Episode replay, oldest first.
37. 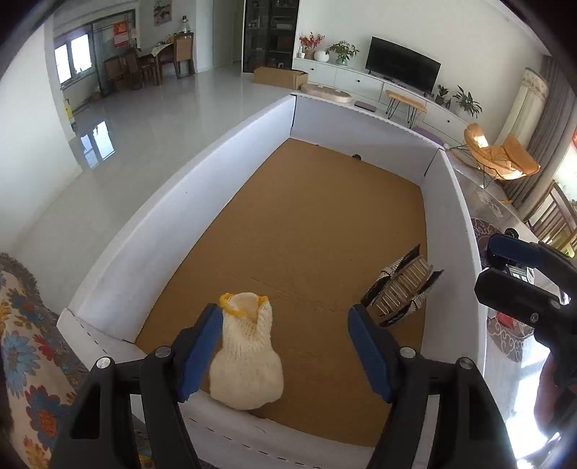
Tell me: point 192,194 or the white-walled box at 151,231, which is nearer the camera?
The white-walled box at 151,231.
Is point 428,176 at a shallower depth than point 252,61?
Yep.
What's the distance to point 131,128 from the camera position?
Around 163.3 centimeters.
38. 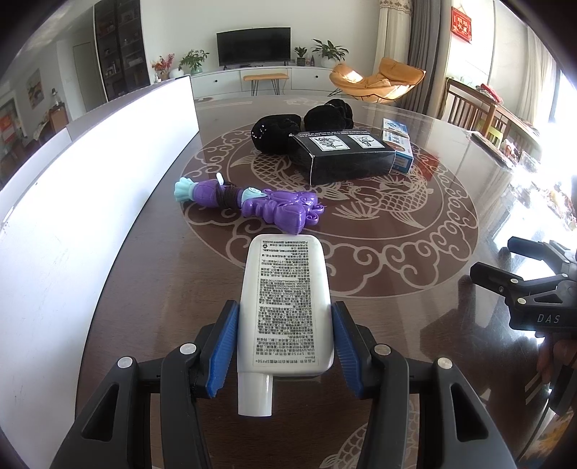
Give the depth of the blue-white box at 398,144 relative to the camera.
Around 22.6 centimeters.
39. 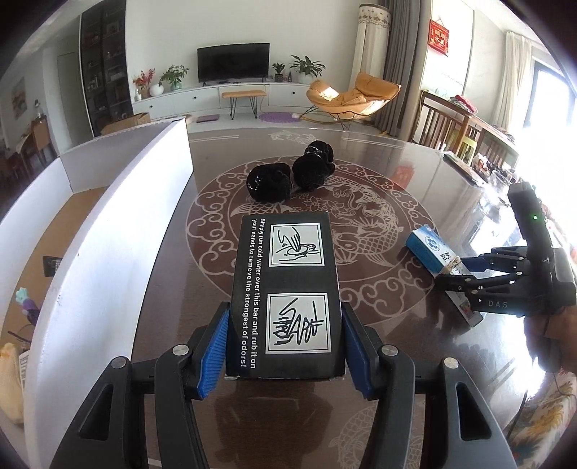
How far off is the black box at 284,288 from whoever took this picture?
Around 10.0 centimeters.
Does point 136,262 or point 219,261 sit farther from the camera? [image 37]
Point 219,261.
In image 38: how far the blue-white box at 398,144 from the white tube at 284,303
Around 24.1 centimeters.
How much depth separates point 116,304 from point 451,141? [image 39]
Around 141.5 centimeters.
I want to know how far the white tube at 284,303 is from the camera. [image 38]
Around 11.2 centimeters.
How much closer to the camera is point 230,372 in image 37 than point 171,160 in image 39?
10.7 centimeters.
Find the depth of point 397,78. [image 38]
Around 141.9 centimeters.
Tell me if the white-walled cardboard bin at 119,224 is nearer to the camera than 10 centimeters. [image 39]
Nope.
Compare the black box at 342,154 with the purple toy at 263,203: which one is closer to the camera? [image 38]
The purple toy.
